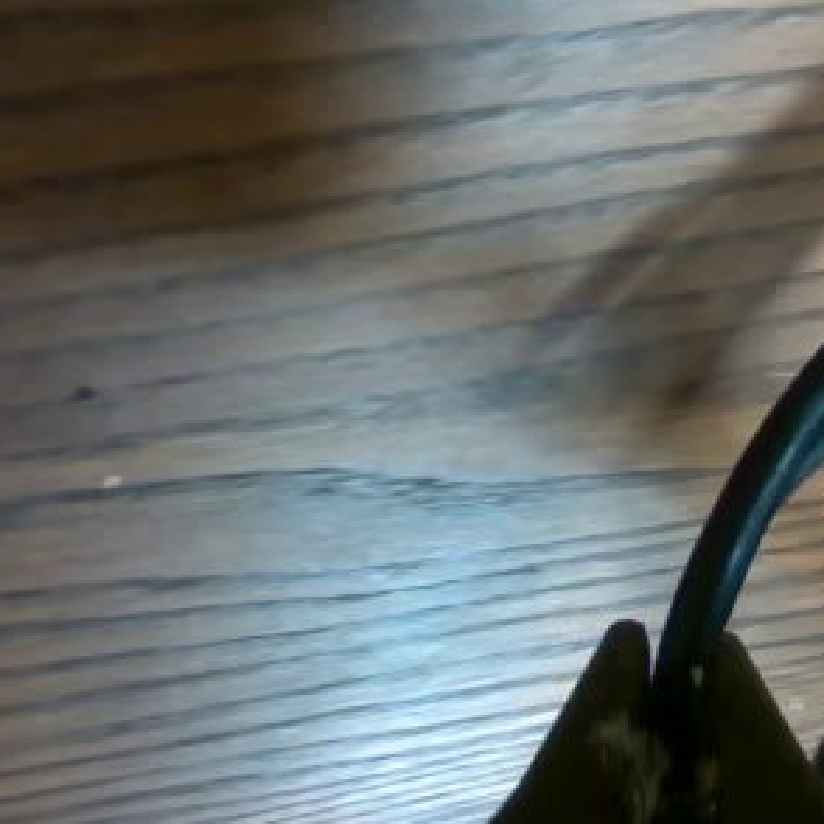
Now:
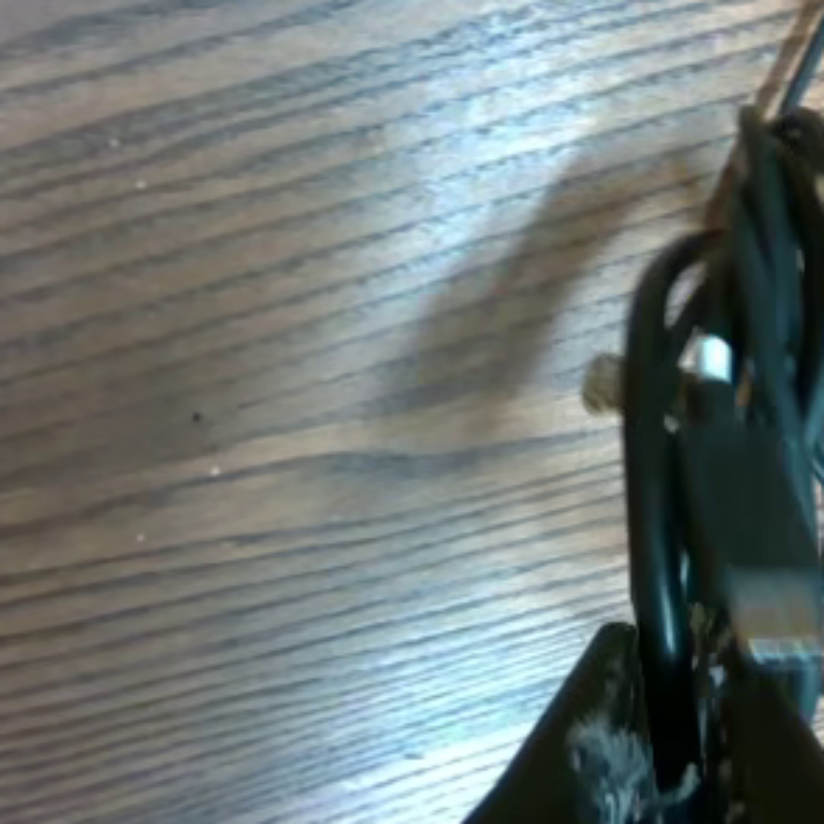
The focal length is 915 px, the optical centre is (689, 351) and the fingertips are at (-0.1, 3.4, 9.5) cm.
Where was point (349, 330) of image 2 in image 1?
[368, 277]
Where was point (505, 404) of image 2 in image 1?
[600, 420]
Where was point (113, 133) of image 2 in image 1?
out of view
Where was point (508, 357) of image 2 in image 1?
[618, 347]
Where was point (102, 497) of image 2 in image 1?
out of view
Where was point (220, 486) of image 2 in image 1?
[117, 505]
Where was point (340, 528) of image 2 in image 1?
[319, 577]
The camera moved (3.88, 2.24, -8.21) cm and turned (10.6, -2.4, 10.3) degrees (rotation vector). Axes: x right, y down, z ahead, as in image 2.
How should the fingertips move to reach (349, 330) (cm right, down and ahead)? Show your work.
Same point in image 1: (368, 277)
Lens distortion: small
With the camera's turn undone = (368, 277) rotated by (-10.6, 2.4, -10.3) degrees = (415, 501)
Disparity in y = 501 - 330 = 171 px
Pixels from centre = 501 - 351 = 150 px
Depth = (focal length * move down - pixels from centre * move ahead) / disparity = (915 * 2.24 - 150 * (-8.21)) / 171 = (2049.6 - (-1231.5)) / 171 = 3281.1 / 171 = 19.2 cm
Right of the camera = (x - centre x) * depth / focal length = (349 - 689) * 19.2 / 915 = -7.1 cm
Down from the camera = (y - centre y) * depth / focal length = (330 - 351) * 19.2 / 915 = -0.4 cm
Offset = (right, down, depth) - fingertips = (-7.1, -0.4, 19.2) - (-0.1, 3.4, 9.5) = (-7.0, -3.8, 9.7) cm
Between the fingers? no
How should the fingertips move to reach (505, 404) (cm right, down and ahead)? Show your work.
Same point in image 1: (600, 420)
Lens distortion: small
With the camera's turn undone = (600, 420) rotated by (-10.6, 2.4, -10.3) degrees = (666, 605)
Disparity in y = 605 - 404 = 201 px
Pixels from centre = 605 - 351 = 254 px
Depth = (focal length * move down - pixels from centre * move ahead) / disparity = (915 * 2.24 - 254 * (-8.21)) / 201 = (2049.6 - (-2085.34)) / 201 = 4134.94 / 201 = 20.6 cm
Right of the camera = (x - centre x) * depth / focal length = (505 - 689) * 20.6 / 915 = -4.1 cm
Down from the camera = (y - centre y) * depth / focal length = (404 - 351) * 20.6 / 915 = 1.2 cm
Offset = (right, down, depth) - fingertips = (-4.1, 1.2, 20.6) - (-0.1, 3.4, 9.5) = (-4.0, -2.2, 11.1) cm
Between the fingers? no
